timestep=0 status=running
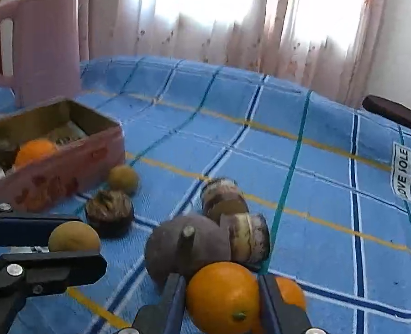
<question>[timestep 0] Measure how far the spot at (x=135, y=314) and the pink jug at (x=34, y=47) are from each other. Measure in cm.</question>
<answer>47.0 cm.</answer>
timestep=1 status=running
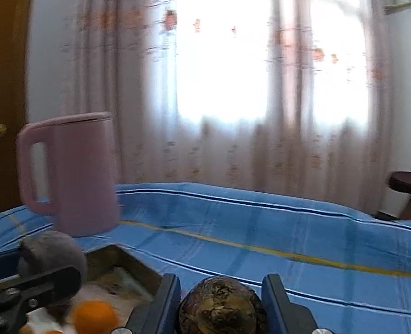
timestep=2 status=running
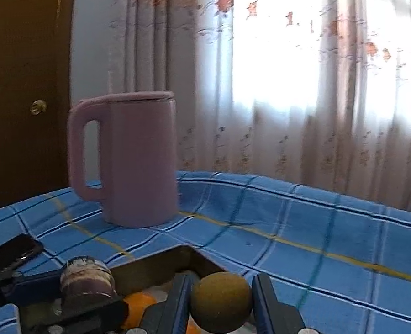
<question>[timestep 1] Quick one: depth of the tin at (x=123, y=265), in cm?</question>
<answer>33.1 cm.</answer>
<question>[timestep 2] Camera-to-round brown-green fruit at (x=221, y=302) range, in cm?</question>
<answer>9.8 cm.</answer>
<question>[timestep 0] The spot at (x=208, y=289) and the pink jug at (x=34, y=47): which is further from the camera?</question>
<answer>The pink jug at (x=34, y=47).</answer>
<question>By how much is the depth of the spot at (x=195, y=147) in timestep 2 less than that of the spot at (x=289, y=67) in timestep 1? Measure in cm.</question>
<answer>30.3 cm.</answer>
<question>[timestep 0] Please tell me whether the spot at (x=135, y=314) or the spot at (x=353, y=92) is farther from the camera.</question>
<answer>The spot at (x=353, y=92).</answer>
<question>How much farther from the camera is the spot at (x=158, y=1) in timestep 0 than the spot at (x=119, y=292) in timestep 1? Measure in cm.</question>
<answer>73.1 cm.</answer>
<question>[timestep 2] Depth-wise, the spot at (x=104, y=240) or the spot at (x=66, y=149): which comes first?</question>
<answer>The spot at (x=104, y=240).</answer>
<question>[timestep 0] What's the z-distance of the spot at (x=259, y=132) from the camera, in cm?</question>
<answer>38.0 cm.</answer>
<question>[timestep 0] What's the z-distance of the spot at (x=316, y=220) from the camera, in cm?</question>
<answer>23.1 cm.</answer>
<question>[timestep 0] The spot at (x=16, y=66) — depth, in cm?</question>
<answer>40.8 cm.</answer>
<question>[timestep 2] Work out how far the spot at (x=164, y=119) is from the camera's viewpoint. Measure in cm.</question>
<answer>43.1 cm.</answer>
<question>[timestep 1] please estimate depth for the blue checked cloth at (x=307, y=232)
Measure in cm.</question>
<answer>38.3 cm.</answer>
